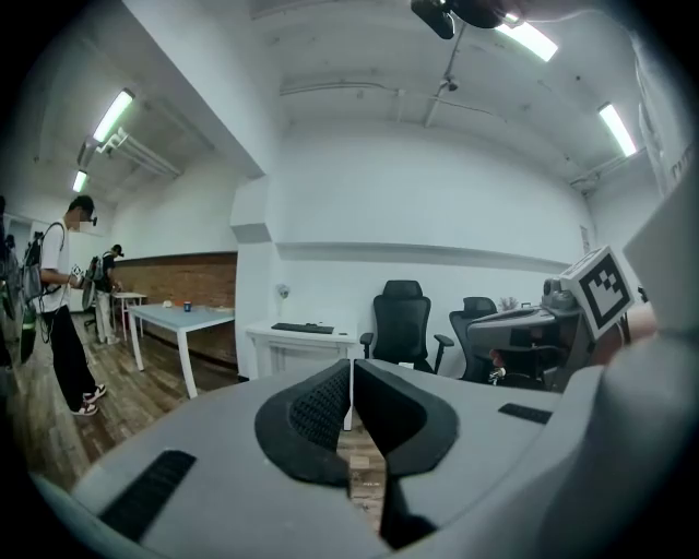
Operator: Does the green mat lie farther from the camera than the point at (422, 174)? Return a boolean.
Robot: I don't see the green mat anywhere in the frame.
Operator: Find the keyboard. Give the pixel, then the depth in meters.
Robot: (301, 328), 1.10 metres
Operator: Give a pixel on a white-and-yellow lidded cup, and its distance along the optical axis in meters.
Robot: I can't tell, because I don't see any white-and-yellow lidded cup.
